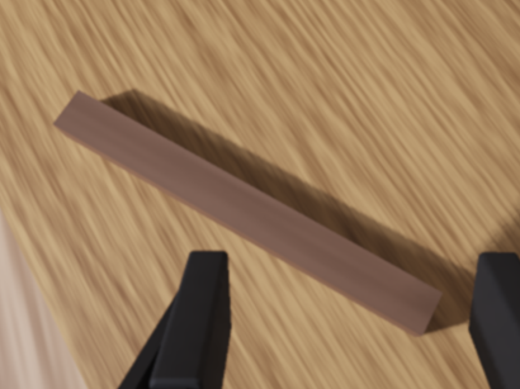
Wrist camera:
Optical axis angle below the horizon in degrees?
about 75 deg
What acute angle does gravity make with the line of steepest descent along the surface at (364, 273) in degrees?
about 90 deg
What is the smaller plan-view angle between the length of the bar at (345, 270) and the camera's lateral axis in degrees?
about 31 deg
